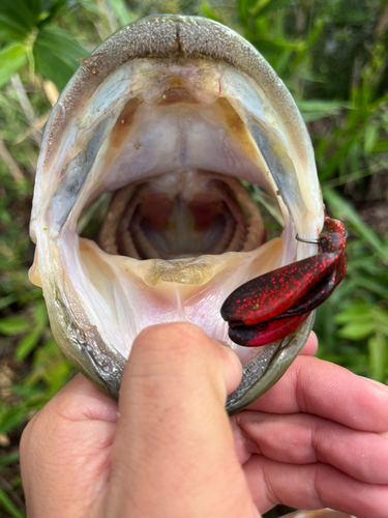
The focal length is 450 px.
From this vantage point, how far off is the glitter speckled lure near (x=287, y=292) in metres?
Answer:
0.121m
